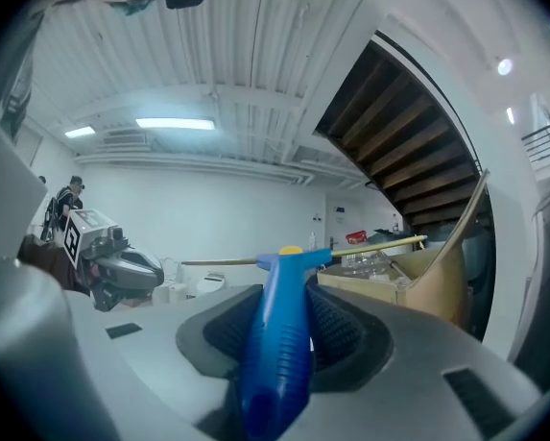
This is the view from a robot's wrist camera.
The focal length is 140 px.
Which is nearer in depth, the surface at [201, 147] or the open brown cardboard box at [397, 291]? I'd say the open brown cardboard box at [397, 291].
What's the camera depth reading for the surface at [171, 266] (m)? About 2.19m.
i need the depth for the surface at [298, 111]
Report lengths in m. Roughly 1.42m.
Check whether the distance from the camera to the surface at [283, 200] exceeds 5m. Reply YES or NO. NO.
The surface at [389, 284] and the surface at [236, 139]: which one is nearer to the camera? That would be the surface at [389, 284].
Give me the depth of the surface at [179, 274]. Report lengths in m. It's about 2.28m away.
